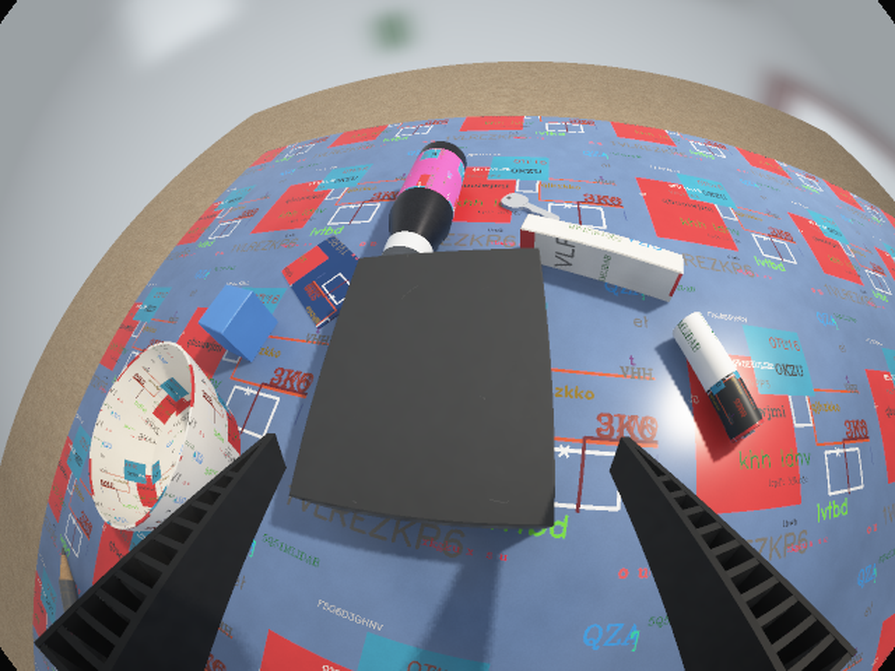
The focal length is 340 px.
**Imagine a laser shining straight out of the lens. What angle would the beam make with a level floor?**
Approximately 54°.

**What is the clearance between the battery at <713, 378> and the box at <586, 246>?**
Approximately 0.022 m.

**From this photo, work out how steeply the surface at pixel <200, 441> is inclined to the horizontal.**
Approximately 80°.

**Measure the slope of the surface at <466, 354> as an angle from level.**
Approximately 0°.

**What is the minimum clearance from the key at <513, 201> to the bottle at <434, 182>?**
Approximately 0.033 m.

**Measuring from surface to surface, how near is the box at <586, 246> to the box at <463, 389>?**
Approximately 0.023 m.

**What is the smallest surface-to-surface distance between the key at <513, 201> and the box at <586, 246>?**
Approximately 0.030 m.

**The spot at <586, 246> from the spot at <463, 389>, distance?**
Approximately 0.115 m.

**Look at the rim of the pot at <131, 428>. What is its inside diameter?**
Approximately 0.111 m.

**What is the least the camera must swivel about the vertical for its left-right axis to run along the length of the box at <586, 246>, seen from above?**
Approximately 27°.

